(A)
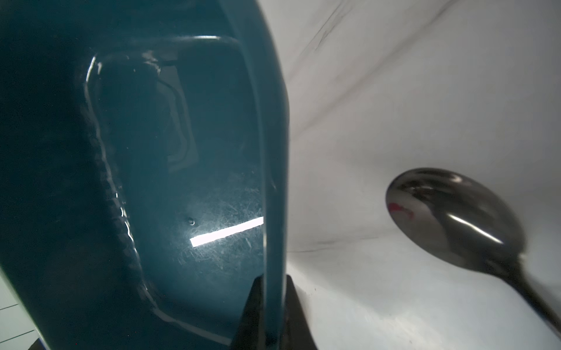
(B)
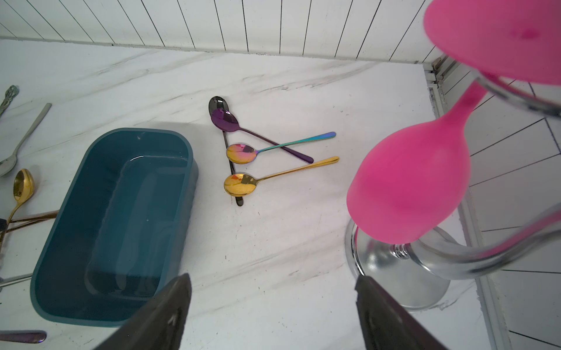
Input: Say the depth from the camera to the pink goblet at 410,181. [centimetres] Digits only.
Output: 14.2
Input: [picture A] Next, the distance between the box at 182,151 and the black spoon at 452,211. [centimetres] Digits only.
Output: 15.0
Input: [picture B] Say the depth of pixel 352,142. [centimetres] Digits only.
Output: 37.6
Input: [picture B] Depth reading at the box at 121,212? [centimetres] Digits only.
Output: 32.6
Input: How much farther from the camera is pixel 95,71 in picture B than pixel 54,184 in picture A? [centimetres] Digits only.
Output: 32.0
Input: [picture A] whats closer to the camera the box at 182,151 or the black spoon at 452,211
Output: black spoon
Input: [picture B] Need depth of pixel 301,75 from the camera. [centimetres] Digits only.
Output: 43.4
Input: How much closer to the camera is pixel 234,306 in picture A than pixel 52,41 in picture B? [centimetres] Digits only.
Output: 32.1
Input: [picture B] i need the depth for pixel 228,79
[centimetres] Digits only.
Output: 43.2
